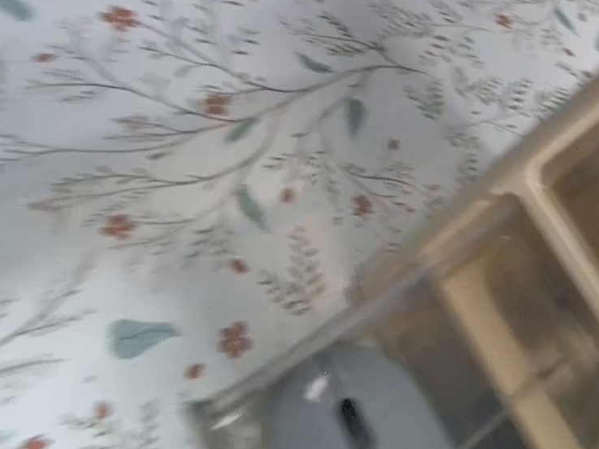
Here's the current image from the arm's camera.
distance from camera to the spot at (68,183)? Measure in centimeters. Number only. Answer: 29.4
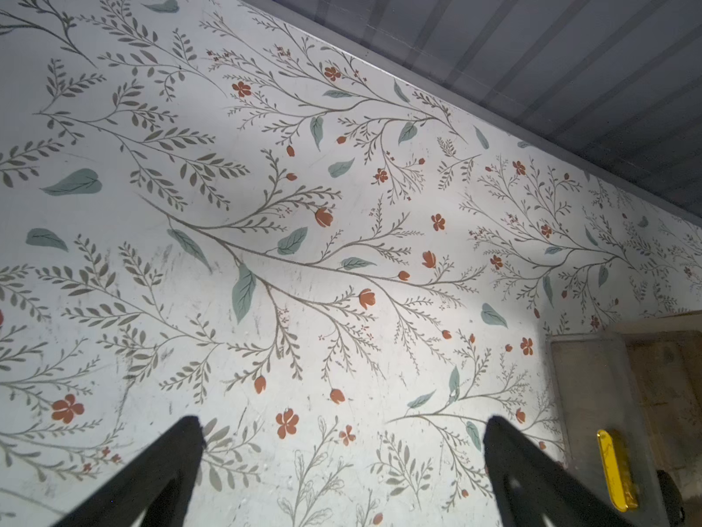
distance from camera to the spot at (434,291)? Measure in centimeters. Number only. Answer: 27.1
